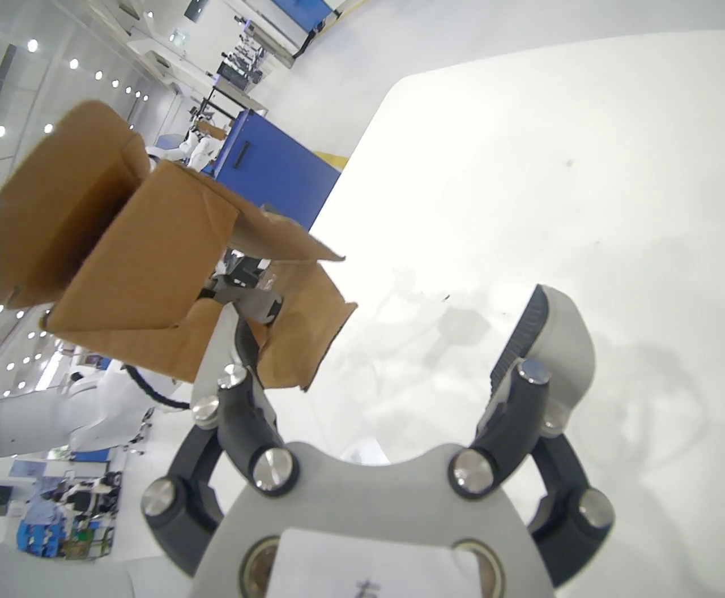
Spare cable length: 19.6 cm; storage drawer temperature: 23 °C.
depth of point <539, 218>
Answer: 304 mm or so.
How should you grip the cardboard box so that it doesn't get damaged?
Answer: Gently, without crushing its sides.
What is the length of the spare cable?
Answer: 19.6 cm
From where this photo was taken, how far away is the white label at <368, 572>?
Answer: I'd say 41 mm.
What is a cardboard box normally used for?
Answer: It is normally used for packing, storing or shipping items.
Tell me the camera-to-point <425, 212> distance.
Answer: Point <425, 212> sits about 432 mm away.
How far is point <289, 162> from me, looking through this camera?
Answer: Close to 1366 mm.
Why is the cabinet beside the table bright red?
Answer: It isn't red; it's blue.
